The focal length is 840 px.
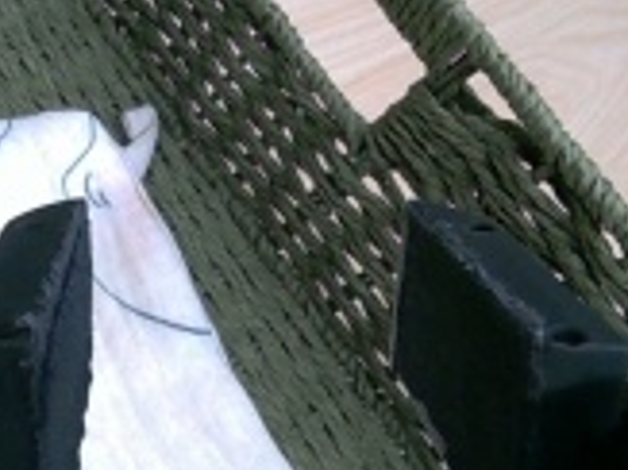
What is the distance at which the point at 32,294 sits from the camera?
7.7cm

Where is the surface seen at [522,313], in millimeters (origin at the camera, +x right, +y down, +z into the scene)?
(18, 7, 80)

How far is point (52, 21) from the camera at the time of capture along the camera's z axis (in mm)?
276

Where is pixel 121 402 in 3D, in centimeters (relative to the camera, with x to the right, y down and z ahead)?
(-5.1, 4.4, 21.6)

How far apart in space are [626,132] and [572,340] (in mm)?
378

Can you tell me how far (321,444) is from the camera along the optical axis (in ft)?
0.859

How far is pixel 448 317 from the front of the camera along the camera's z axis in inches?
3.68

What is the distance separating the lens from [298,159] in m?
0.252

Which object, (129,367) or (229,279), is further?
(229,279)

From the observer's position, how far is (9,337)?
2.78 inches

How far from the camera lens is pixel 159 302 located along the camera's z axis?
0.233m

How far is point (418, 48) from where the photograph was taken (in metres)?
0.205

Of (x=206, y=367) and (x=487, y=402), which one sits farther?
(x=206, y=367)

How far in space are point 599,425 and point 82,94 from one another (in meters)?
0.227

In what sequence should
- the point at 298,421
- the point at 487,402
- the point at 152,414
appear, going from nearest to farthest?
the point at 487,402
the point at 152,414
the point at 298,421

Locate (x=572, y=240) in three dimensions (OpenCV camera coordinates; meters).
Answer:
(0.057, 0.001, 0.201)

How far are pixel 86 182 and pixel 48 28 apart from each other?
75 millimetres

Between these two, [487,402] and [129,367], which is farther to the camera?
[129,367]

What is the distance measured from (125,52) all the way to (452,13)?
13.3cm

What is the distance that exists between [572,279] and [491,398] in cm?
12.6

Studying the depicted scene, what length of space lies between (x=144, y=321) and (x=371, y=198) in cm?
7.1

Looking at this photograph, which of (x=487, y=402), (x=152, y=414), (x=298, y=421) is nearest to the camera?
(x=487, y=402)

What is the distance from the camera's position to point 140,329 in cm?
22.6
